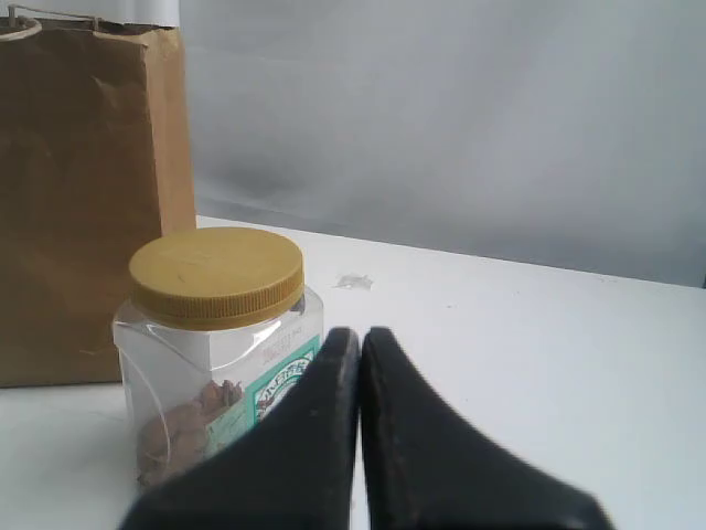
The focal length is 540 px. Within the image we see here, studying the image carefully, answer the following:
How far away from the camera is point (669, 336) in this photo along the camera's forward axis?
1.848 ft

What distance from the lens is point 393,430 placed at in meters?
0.075

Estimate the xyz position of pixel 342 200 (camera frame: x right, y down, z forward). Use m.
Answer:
(-0.015, -0.070, 0.882)

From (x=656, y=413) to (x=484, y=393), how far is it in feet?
0.456

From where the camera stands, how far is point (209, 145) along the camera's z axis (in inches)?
36.12

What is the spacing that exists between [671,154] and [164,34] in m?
0.652

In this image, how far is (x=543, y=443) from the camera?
412 mm

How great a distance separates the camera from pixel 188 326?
0.889 feet

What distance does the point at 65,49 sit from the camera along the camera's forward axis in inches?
13.50

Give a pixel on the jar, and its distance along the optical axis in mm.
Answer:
(209, 343), 274 mm

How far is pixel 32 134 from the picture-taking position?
0.363 m

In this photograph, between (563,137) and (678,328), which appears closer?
(678,328)

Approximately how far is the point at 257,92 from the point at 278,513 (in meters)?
0.852

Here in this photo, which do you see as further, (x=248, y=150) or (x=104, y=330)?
(x=248, y=150)

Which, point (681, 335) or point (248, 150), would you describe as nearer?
point (681, 335)

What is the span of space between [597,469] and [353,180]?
0.564 m

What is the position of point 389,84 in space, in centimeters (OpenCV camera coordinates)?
(5.5, -22.9, 78.4)

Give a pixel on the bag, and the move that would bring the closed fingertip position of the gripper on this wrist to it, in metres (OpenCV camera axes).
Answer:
(82, 188), offset (-0.189, -0.072, 0.262)

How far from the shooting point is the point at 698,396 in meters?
0.474
